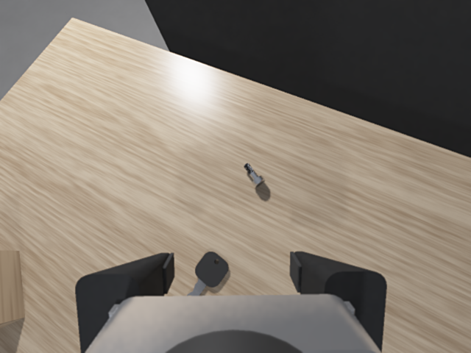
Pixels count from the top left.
To face the key head-on, the hand should translate 0.019 m to the left and 0.028 m down.
Measured against the claw, the bolt lies right.
To face the spot at pixel (x=54, y=145) head-on, the hand should translate 0.190 m to the left and 0.074 m up.
Along the tool axis, the key sits beyond the tool tip by 0.041 m.
In the gripper's camera frame, the direction toward the bolt is up.
The horizontal and vertical correction to target the spot at pixel (x=62, y=178) is 0.173 m to the left and 0.041 m up.
To touch the spot at pixel (x=106, y=75), the robot must shift its gripper 0.146 m to the left, 0.155 m up and 0.153 m forward.
